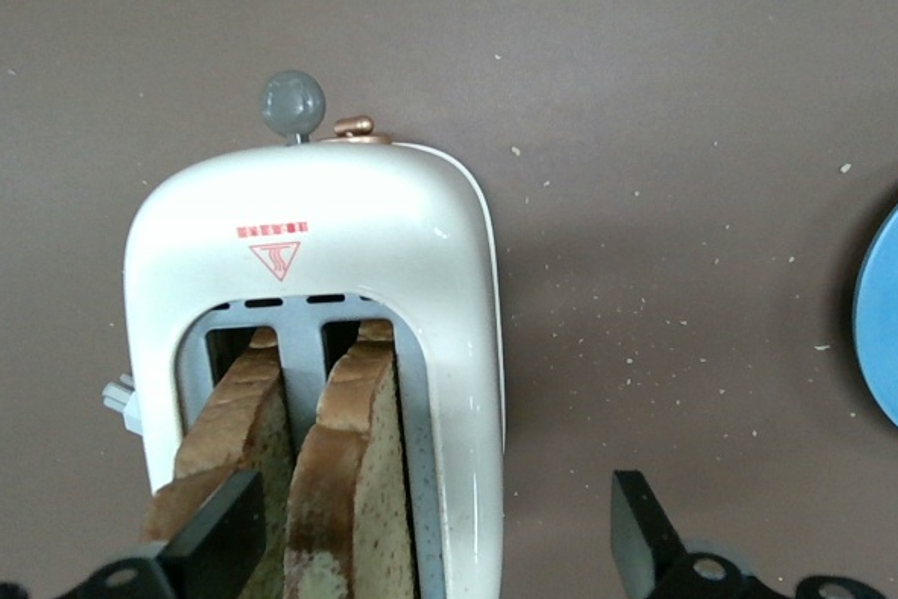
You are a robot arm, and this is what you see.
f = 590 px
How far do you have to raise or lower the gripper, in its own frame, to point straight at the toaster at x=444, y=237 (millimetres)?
The gripper should go 67 mm up.
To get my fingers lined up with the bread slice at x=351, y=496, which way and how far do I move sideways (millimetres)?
From here, 22 mm to the left.
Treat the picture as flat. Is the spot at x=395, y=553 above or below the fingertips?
The spot at x=395, y=553 appears below the fingertips in the picture.
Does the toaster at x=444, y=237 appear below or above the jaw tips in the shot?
The toaster at x=444, y=237 appears above the jaw tips in the shot.
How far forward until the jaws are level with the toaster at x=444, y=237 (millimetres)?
Estimated 41 mm.
